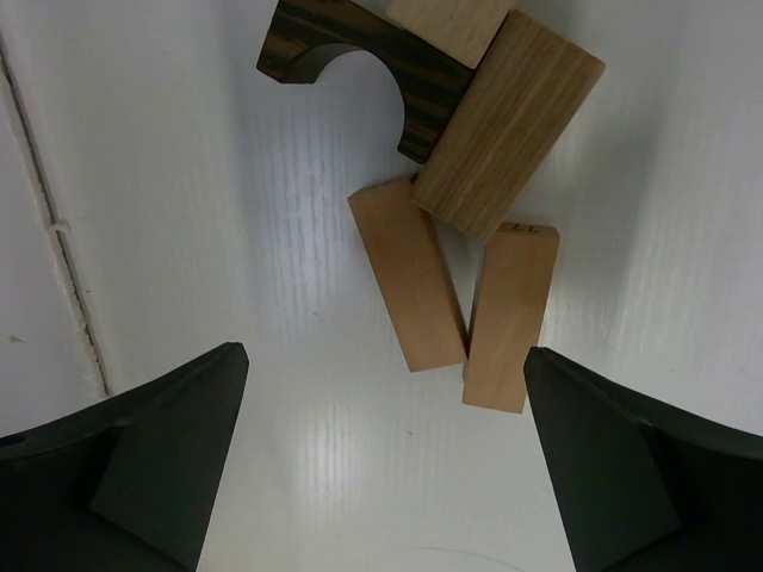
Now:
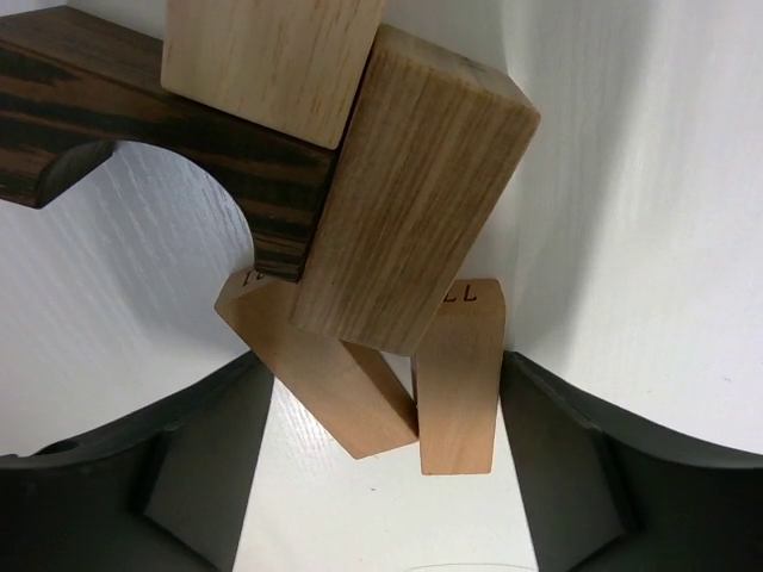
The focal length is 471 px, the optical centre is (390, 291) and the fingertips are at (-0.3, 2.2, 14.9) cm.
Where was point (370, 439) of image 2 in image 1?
[428, 350]
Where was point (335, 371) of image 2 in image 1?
[419, 271]
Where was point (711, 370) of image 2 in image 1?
[725, 356]
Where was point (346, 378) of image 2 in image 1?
[425, 280]
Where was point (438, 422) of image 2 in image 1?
[487, 342]
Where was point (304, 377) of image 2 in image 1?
[393, 272]
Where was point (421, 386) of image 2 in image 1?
[481, 300]
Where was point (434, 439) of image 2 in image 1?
[481, 360]
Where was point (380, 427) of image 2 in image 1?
[440, 338]
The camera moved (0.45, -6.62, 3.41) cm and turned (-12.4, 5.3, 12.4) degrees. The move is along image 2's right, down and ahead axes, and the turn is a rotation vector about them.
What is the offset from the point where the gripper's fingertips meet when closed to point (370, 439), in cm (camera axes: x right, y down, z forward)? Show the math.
Match in image 1: (428, 350)
Lens distortion: small
Corrected for the turn = (428, 350) rotated by (12.4, -5.3, -12.4) degrees = (385, 244)
Shift in y = 244 - 439 = -195 px
Pixels from centre = 244 - 291 = -47 px
Depth = (focal length · move down - pixels from centre · move ahead) / shift = (471 · (-6.62) - (-47) · 3.41) / (-195) = (-3118.02 - (-160.27)) / (-195) = -2957.75 / (-195) = 15.2 cm
Right of the camera = (x - centre x) · depth / focal length = (370 - 390) · 15.2 / 471 = -0.6 cm
Down from the camera = (y - centre y) · depth / focal length = (439 - 291) · 15.2 / 471 = 4.8 cm
Offset = (right, down, depth) - fingertips = (-0.6, 4.8, 15.2) - (-0.3, 2.2, 14.9) = (-0.3, 2.6, 0.3) cm
Between the fingers? no
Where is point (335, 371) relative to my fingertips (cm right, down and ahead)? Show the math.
Match in image 1: (419, 271)
Lens distortion: small
Corrected for the turn = (419, 271) rotated by (12.4, -5.3, -12.4) degrees = (359, 166)
Shift in y = 166 - 371 = -205 px
Pixels from centre = 166 - 291 = -125 px
Depth = (focal length · move down - pixels from centre · move ahead) / shift = (471 · (-6.62) - (-125) · 3.41) / (-205) = (-3118.02 - (-426.25)) / (-205) = -2691.77 / (-205) = 13.1 cm
Right of the camera = (x - centre x) · depth / focal length = (335 - 390) · 13.1 / 471 = -1.5 cm
Down from the camera = (y - centre y) · depth / focal length = (371 - 291) · 13.1 / 471 = 2.2 cm
Offset = (right, down, depth) - fingertips = (-1.5, 2.2, 13.1) - (-0.3, 2.2, 14.9) = (-1.2, 0.0, -1.8) cm
Between the fingers? maybe
